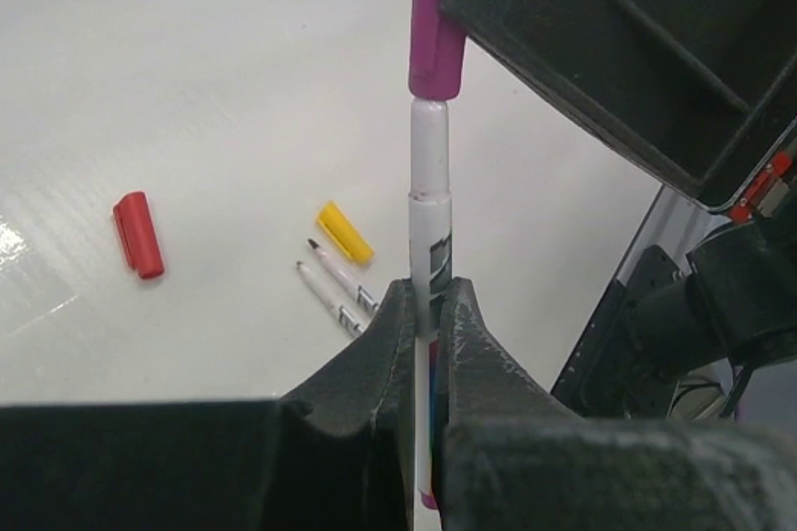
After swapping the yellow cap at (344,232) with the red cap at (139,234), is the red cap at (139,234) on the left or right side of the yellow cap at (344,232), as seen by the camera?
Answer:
right
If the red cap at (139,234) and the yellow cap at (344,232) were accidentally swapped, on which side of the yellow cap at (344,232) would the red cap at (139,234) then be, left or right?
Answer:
right
